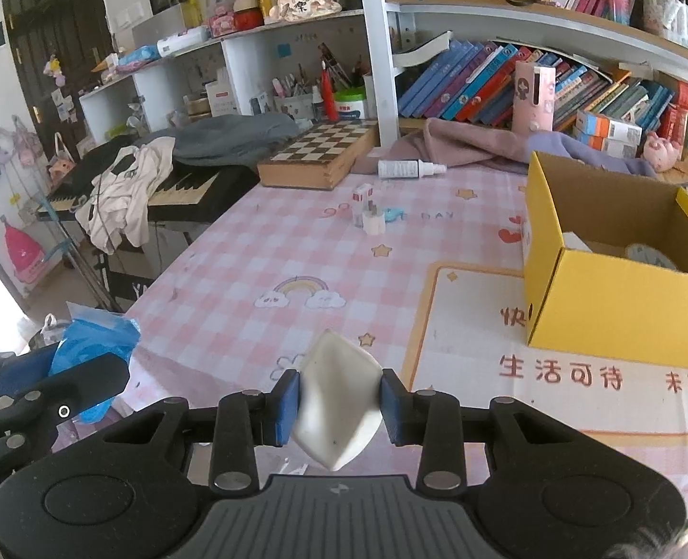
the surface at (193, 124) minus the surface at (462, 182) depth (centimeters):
23.9
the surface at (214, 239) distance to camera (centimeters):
53.9
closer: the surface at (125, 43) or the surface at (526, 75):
surface at (526, 75)
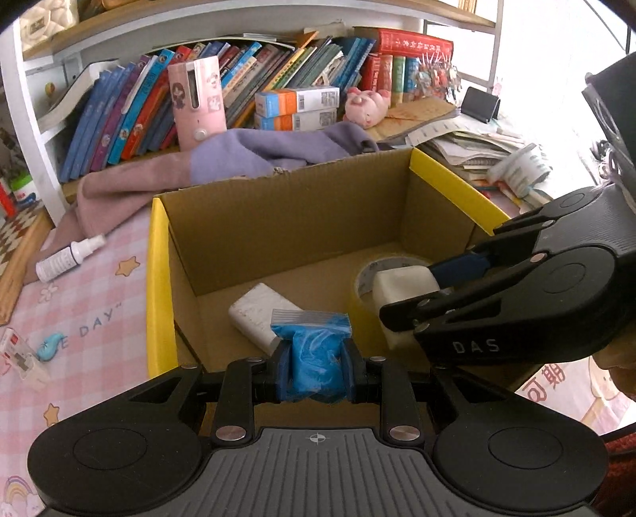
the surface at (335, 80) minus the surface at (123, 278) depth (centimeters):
20.5
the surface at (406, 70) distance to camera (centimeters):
53.6
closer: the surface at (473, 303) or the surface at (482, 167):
surface at (473, 303)
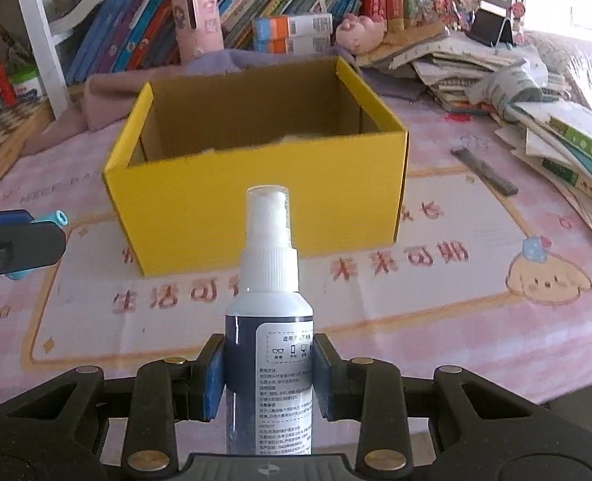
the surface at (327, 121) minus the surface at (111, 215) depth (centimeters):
7.2
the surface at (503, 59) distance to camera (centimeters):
57.2
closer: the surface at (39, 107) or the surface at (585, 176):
surface at (585, 176)
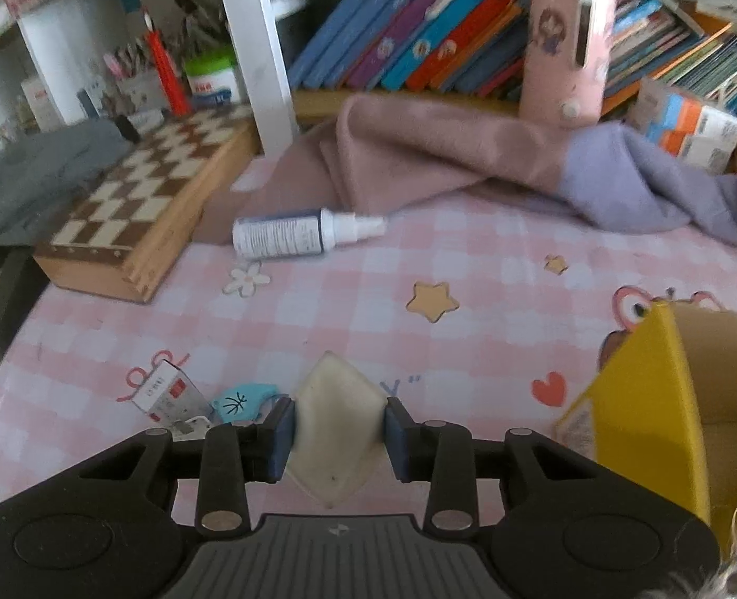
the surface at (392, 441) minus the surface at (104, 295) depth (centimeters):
-18.4
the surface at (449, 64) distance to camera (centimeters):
38.2
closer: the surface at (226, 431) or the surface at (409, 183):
surface at (226, 431)
